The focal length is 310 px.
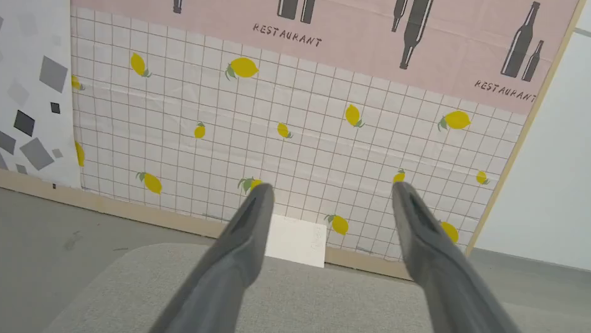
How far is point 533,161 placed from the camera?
3.124 feet

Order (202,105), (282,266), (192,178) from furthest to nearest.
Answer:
(192,178), (202,105), (282,266)

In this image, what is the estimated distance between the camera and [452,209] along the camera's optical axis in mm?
846

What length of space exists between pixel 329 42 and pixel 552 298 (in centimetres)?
110.3

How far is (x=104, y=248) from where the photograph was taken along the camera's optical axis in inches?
34.22

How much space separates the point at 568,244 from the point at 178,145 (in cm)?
138.4

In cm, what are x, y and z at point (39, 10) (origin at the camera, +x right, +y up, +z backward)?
(-62.9, 38.4, -78.2)

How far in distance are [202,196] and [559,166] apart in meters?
1.154

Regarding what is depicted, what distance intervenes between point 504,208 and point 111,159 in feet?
4.175

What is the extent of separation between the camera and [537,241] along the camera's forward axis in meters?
1.051

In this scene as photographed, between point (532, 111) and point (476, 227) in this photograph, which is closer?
point (532, 111)

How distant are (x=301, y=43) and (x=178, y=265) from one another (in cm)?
56.5

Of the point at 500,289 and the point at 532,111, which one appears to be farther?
the point at 500,289

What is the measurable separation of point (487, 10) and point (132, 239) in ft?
3.596

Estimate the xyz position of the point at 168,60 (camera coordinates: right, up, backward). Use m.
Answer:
(-0.316, 0.264, -0.797)

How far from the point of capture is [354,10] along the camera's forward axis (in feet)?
2.313

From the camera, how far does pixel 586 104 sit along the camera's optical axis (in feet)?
2.858

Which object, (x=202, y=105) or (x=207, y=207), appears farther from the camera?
(x=207, y=207)

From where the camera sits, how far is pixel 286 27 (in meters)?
0.735

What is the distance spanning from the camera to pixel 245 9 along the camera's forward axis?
73.2 cm

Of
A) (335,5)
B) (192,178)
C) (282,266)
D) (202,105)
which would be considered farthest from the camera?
(192,178)

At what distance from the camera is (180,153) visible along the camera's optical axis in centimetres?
88.6

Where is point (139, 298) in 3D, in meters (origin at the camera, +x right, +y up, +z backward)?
(-0.170, -0.144, -0.344)
